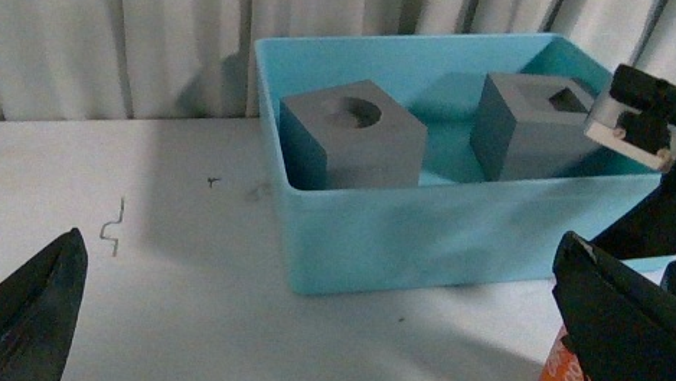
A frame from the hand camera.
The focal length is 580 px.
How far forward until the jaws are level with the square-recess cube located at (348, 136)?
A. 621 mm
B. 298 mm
B.
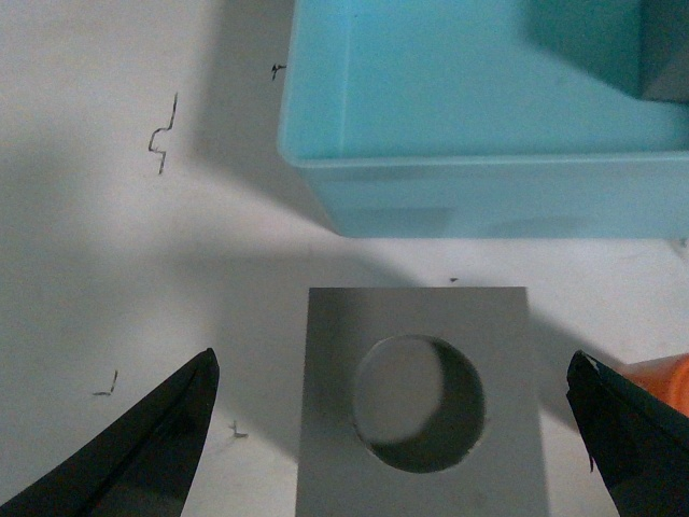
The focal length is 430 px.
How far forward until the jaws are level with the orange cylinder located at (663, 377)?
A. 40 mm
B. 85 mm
A.
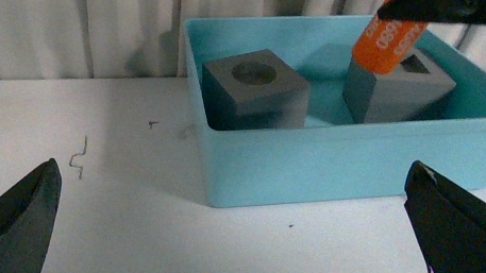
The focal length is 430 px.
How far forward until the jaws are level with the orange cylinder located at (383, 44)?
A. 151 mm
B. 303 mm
B.
